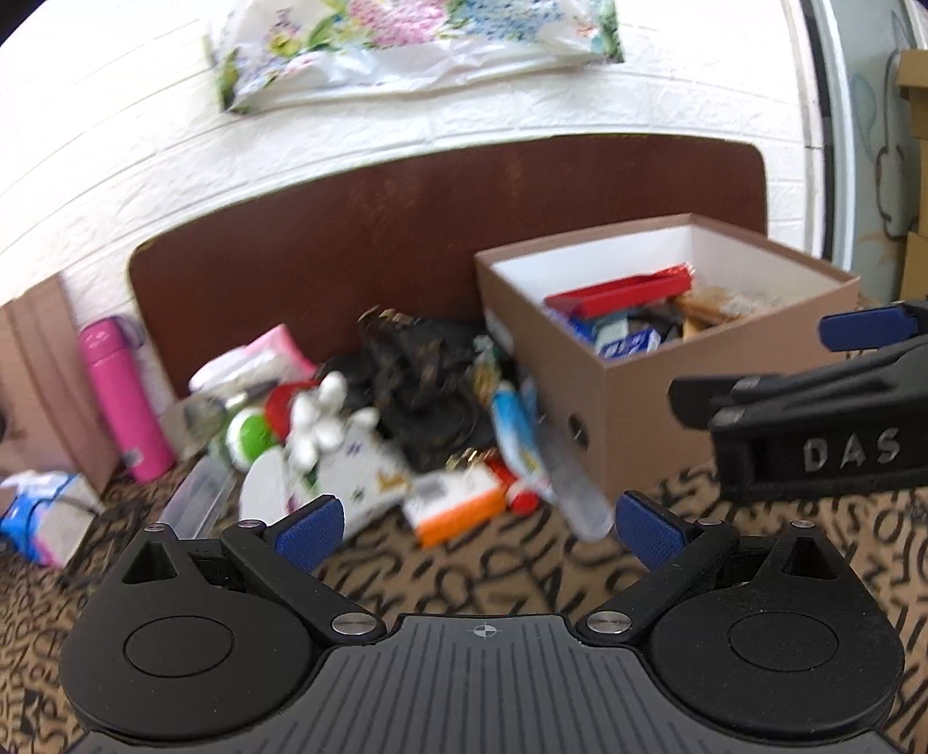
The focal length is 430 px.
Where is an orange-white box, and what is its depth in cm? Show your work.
Position in the image: (458, 504)
Opposite edges: (408, 521), (499, 477)
Apparent size = √((499 − 408)² + (521 − 477)²) = 101 px
Real size ≈ 7.0 cm
Distance = focal length × real size / apparent size = 430 × 7.0 / 101 = 29.8 cm
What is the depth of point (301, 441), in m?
0.288
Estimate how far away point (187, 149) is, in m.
0.328
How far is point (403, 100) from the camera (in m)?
0.379
